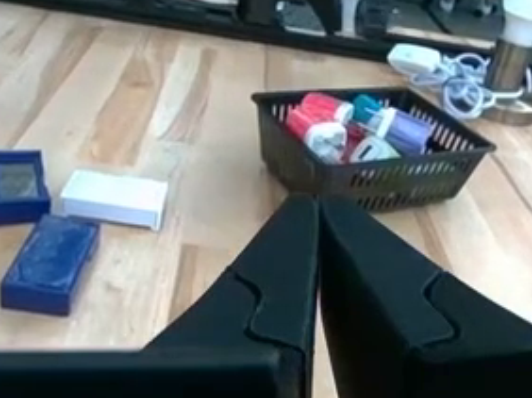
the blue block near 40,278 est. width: 3.5 cm
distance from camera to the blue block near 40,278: 30.5 cm
